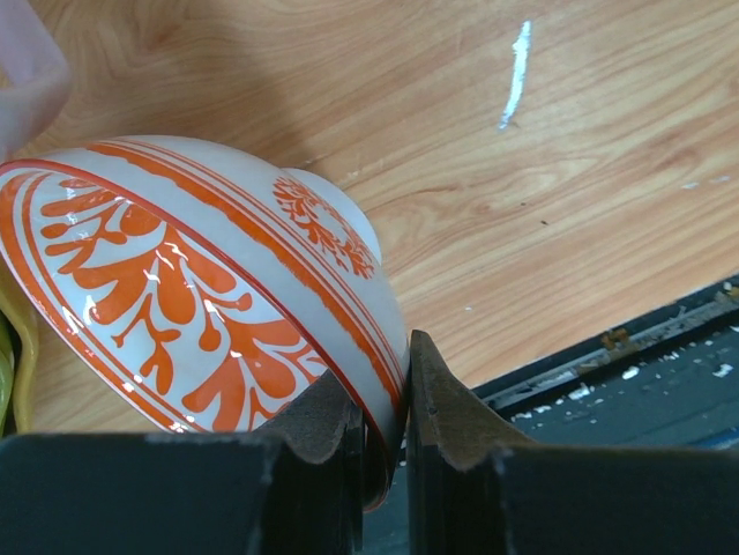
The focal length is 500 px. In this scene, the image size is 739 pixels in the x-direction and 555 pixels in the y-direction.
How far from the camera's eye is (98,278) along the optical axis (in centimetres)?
14.0

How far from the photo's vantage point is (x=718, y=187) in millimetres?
176

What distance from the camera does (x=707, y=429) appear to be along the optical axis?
0.23m

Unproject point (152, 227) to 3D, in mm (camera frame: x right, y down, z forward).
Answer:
(-59, -14, 140)

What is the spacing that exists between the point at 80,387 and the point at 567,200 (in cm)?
20.9

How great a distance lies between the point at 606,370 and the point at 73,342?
204 millimetres

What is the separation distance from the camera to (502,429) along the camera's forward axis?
7.9 centimetres

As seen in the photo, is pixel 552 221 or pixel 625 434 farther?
pixel 625 434

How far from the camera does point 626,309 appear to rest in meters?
0.20

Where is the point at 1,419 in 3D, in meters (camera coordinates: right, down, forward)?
(-0.120, 0.046, 0.167)

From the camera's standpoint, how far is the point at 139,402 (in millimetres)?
150

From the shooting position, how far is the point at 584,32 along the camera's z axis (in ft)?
0.50

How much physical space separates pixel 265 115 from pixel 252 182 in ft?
0.25

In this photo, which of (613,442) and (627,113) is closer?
(627,113)

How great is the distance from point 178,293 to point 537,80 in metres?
0.13

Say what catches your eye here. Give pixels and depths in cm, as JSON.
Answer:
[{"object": "red-rimmed whitish cup", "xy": [185, 289], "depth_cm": 14.8}]

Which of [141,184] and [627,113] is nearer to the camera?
[141,184]

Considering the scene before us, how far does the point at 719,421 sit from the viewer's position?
22.7cm
